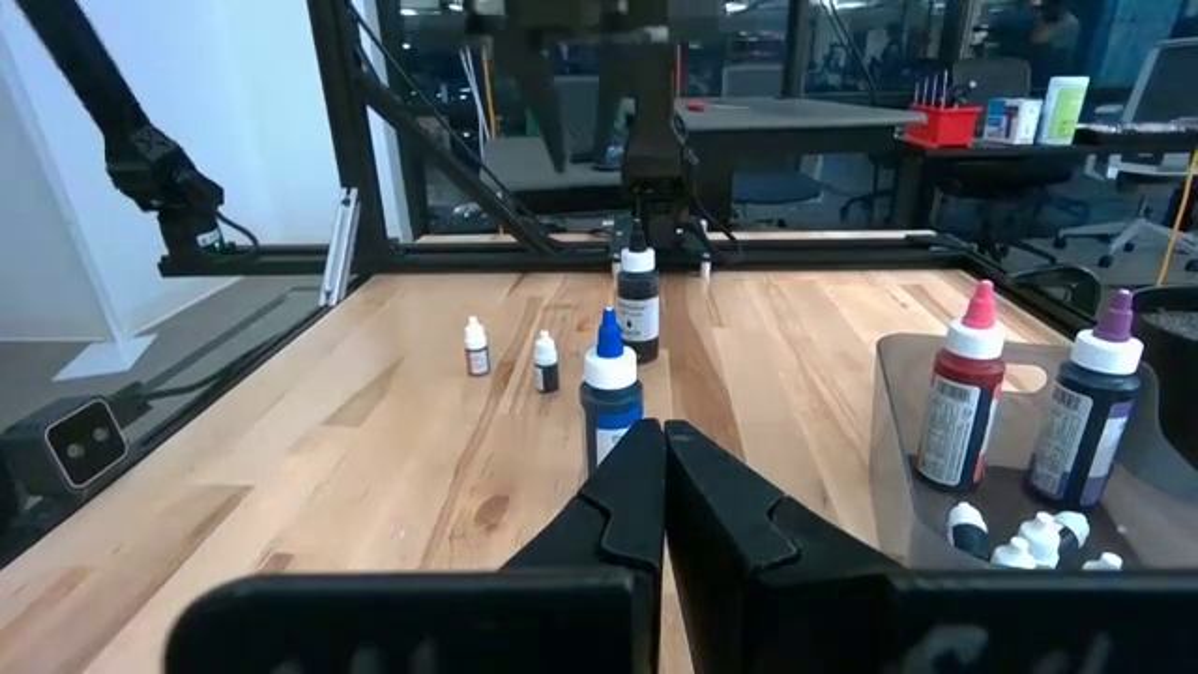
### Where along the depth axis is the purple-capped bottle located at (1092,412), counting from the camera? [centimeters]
Depth: 30.9 centimeters.

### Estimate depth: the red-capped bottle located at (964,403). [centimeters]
Approximately 33.2 centimeters.

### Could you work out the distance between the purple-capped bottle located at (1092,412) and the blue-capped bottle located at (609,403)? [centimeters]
Best guess: 24.8 centimeters.

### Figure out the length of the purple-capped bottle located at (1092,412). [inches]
4.7 inches end to end.

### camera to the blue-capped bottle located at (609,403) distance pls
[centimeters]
31.5 centimeters from the camera.

